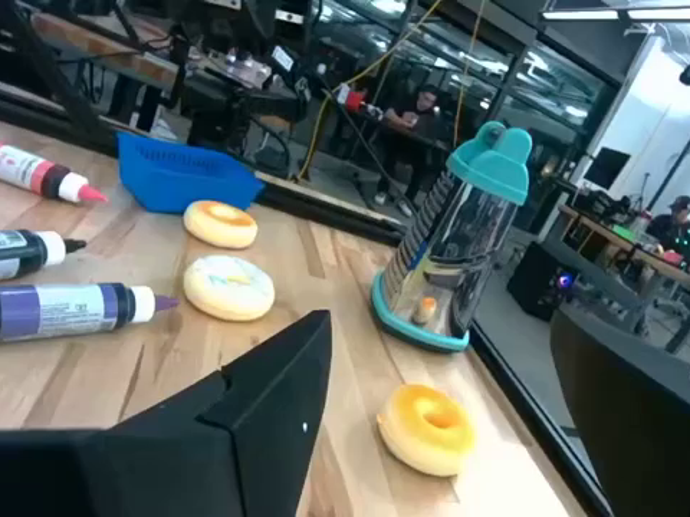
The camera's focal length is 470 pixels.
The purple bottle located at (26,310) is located 0.303 meters from the end effector's fingertips.
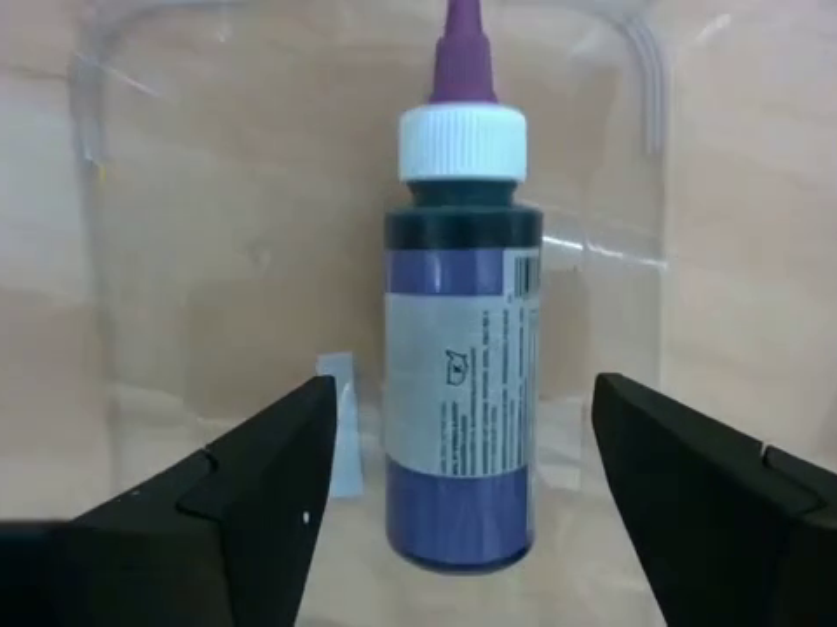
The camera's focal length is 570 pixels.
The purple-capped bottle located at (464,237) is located 0.033 meters from the end effector's fingertips.
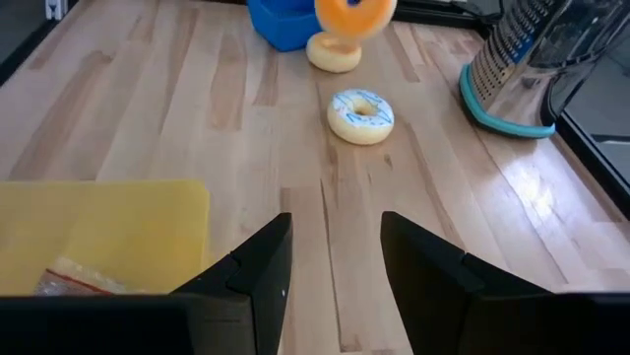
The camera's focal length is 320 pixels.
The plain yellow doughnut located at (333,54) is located 0.401 meters from the end effector's fingertips.
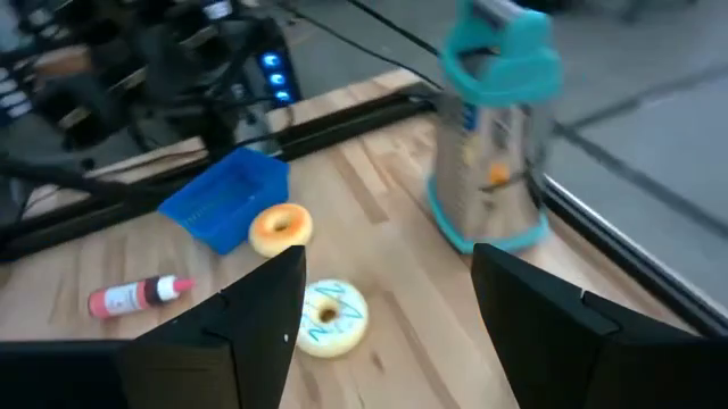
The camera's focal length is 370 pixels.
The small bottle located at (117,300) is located 0.440 meters from the end effector's fingertips.
